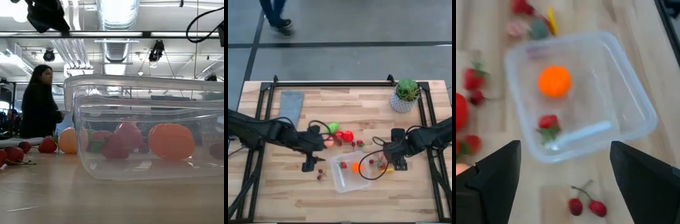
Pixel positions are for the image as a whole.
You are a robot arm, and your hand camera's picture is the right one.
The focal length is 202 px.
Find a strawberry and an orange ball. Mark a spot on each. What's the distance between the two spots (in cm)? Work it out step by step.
Strawberry: pixel (547, 122), depth: about 28.3 cm
Orange ball: pixel (554, 81), depth: about 29.8 cm
Gap in the image plane: about 6.1 cm
Depth gap = 29.8 - 28.3 = 1.5 cm
Distance = sqrt(gap in the image plane^2 + depth gap^2) = sqrt(6.1^2 + 1.5^2) = 6.3 cm
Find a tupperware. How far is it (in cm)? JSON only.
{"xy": [563, 155], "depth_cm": 23.3}
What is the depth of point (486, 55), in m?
0.355
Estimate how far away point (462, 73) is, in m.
0.338
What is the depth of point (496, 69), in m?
0.346
